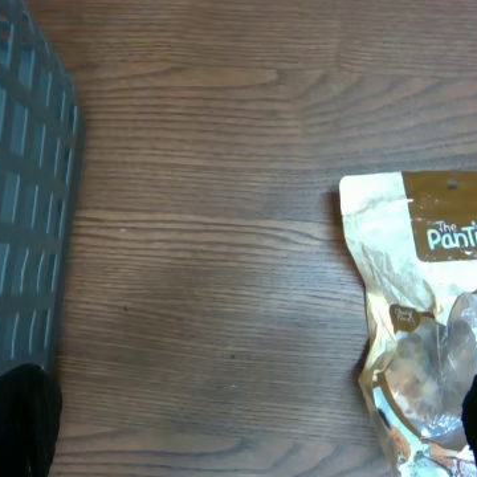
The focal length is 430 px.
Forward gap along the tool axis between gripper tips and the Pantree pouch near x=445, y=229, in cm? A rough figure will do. 18 cm
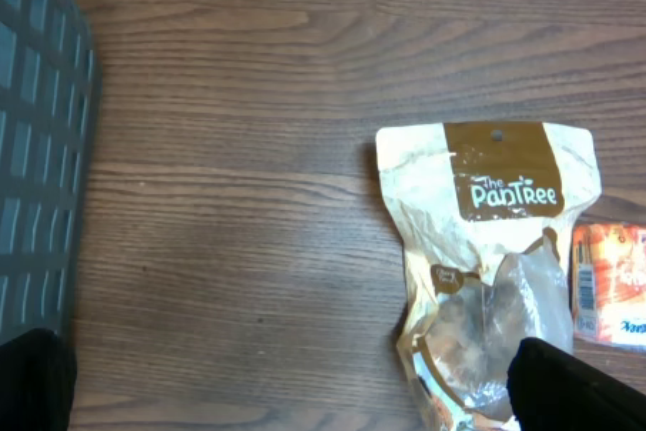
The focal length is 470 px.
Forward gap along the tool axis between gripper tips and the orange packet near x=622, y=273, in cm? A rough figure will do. 17 cm
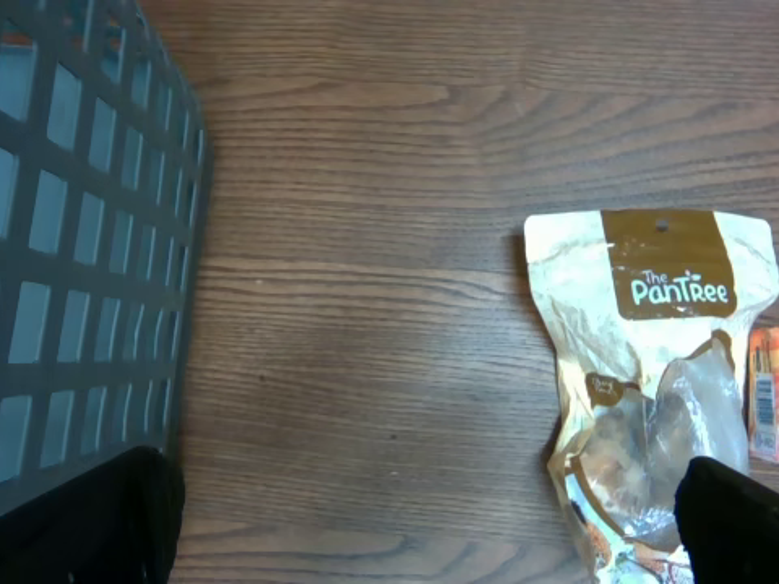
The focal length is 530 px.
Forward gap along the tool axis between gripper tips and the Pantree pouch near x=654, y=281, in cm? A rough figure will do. 18 cm
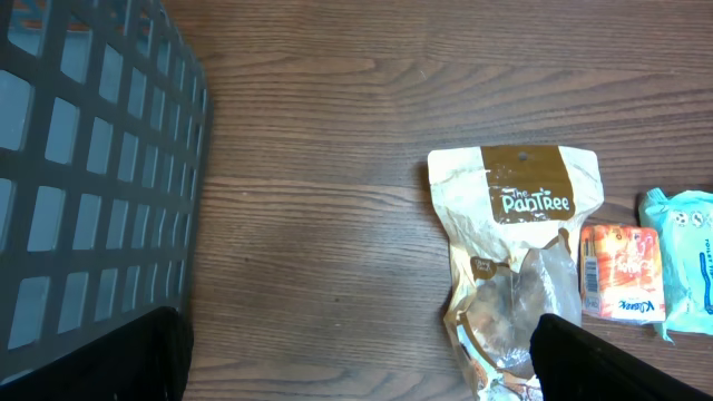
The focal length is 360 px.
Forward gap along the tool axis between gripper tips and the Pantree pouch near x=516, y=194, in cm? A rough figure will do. 18 cm
